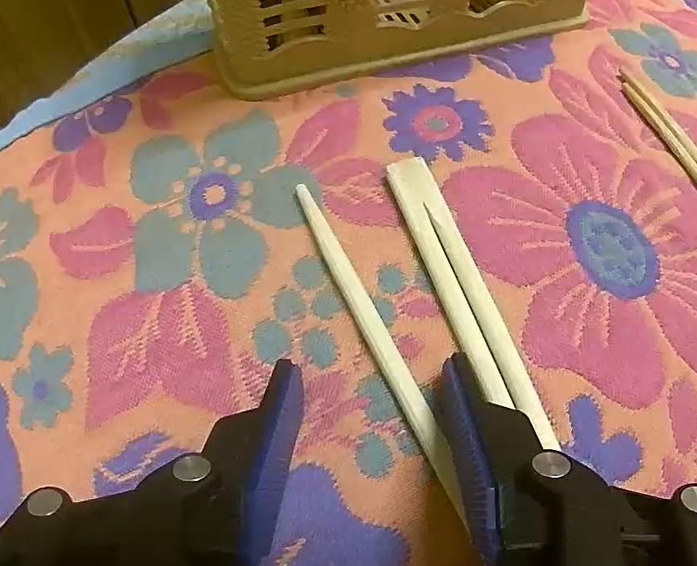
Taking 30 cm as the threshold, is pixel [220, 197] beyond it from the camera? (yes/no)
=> no
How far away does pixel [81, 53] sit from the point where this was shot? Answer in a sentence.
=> Its depth is about 29.6 cm.
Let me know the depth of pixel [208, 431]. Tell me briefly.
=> Looks like 12.6 cm.
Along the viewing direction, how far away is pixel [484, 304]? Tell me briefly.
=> Roughly 13.7 cm.
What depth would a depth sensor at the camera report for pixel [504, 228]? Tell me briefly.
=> Maybe 15.2 cm.
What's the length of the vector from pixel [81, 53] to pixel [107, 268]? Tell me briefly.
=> Estimated: 24.1 cm.
